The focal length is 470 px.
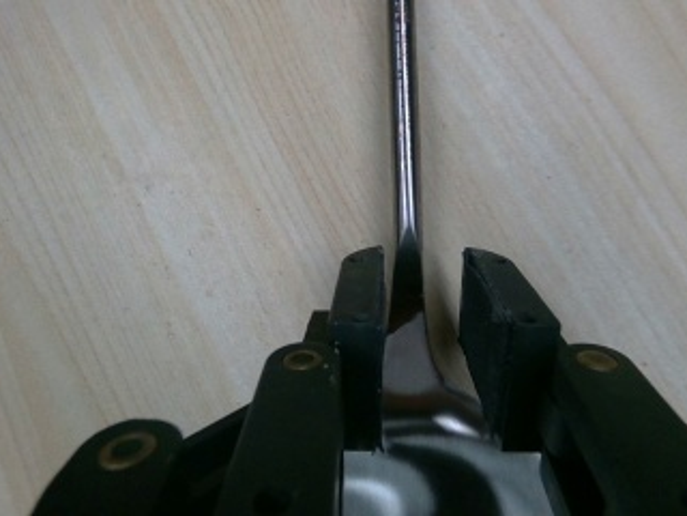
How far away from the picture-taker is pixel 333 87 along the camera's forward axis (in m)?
0.125

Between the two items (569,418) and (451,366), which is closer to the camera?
(569,418)

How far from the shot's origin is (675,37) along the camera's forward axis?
116 millimetres

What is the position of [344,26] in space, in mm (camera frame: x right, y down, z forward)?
(1, -63, 127)

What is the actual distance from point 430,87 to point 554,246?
2.08 inches

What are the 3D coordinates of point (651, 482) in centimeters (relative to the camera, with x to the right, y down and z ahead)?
(3.2, 2.4, 4.6)

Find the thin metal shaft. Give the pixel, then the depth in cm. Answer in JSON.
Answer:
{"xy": [402, 140], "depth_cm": 10.6}

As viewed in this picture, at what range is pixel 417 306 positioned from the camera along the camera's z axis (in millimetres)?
93

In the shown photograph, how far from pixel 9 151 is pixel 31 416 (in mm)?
70

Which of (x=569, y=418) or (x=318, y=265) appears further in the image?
(x=318, y=265)

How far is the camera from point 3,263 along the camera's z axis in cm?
13.1

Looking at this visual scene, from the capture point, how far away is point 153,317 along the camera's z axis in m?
0.125

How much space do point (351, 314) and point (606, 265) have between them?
7.7 centimetres

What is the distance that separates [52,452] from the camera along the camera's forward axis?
125 millimetres

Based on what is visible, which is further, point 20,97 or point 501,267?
point 20,97

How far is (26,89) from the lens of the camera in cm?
13.4

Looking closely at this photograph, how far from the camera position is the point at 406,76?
0.352 feet

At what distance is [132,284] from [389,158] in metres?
0.075
